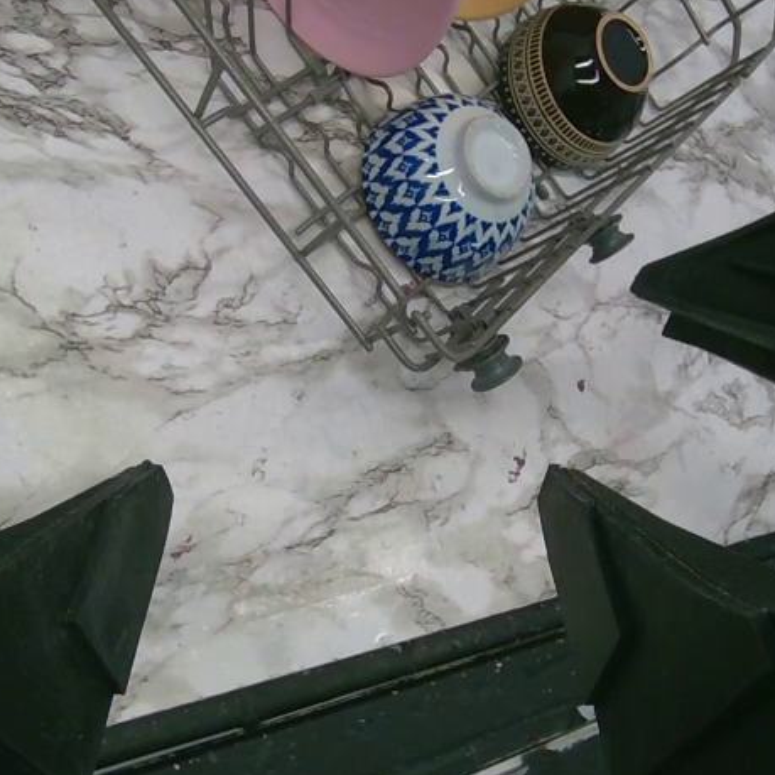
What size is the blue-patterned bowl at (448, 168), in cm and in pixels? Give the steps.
Physical span: about 10.3 cm
Opposite edges: (399, 111), (500, 257)
Apparent span = sqrt((500 - 399)^2 + (257 - 111)^2) = 178 px
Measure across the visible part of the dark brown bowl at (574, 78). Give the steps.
Physical span: about 9.9 cm
Opposite edges: (501, 66), (642, 104)
Apparent span = sqrt((642 - 501)^2 + (104 - 66)^2) = 146 px
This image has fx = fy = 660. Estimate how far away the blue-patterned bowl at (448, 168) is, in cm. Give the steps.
Depth = focal length * physical span / apparent span = 660 * 10.3 / 178 = 38.2 cm
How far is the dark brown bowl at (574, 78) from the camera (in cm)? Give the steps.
Depth = focal length * physical span / apparent span = 660 * 9.9 / 146 = 44.8 cm
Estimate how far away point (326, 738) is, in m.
0.362
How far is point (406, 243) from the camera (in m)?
0.391
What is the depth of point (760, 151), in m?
0.611
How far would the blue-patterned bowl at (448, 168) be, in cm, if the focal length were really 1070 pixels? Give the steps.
Depth = focal length * physical span / apparent span = 1070 * 10.3 / 178 = 61.9 cm
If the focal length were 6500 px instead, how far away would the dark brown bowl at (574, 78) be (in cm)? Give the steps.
Depth = focal length * physical span / apparent span = 6500 * 9.9 / 146 = 440.8 cm
